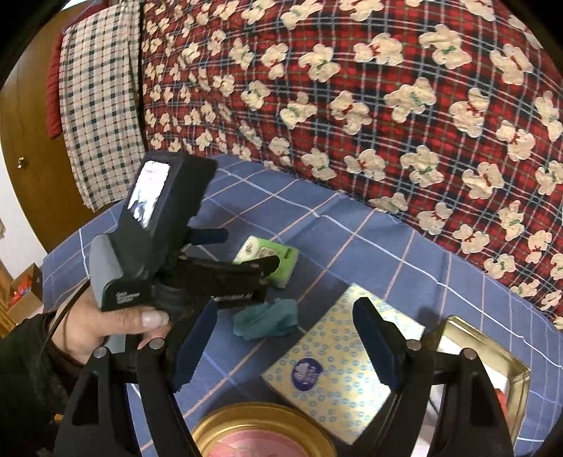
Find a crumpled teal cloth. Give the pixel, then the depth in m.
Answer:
(266, 318), 0.201 m

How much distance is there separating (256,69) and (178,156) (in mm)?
370

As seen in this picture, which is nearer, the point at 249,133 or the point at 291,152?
the point at 291,152

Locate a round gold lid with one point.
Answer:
(260, 429)

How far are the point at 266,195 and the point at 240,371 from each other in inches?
12.59

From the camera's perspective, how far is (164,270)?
0.393 ft

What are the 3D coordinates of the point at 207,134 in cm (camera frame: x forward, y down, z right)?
(59.6, -34.4, -24.3)

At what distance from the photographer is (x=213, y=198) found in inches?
15.95

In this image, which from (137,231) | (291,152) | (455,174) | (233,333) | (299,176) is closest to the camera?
(137,231)

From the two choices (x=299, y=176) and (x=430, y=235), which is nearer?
(x=430, y=235)

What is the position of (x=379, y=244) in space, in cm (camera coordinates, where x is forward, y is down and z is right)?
(32.8, 0.3, 15.6)

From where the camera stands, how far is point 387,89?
9.20 inches

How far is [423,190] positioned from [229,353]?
37.3 centimetres

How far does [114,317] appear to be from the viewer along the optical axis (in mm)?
93

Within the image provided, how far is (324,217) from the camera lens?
36.8cm

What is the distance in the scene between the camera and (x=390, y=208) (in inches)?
14.68

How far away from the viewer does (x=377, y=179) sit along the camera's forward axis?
35.0 cm

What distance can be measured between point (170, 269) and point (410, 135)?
13.83 inches

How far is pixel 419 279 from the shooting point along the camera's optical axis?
27.9 centimetres

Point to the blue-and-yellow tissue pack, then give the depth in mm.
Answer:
(338,380), 137 mm
